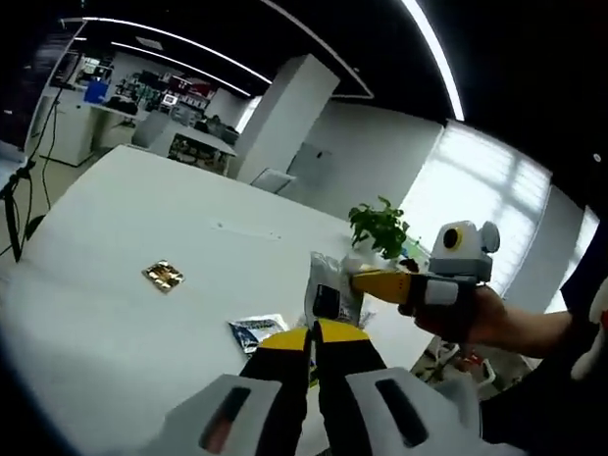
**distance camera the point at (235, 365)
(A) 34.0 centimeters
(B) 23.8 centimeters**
B

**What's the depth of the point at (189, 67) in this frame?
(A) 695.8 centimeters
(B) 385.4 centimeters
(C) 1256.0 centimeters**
B

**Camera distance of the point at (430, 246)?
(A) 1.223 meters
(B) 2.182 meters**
B

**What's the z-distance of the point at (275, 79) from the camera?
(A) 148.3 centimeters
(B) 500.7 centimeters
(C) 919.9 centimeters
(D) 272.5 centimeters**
D

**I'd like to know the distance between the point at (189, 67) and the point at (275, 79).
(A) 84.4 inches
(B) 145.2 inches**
B

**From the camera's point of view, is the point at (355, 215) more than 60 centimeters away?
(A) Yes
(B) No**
A

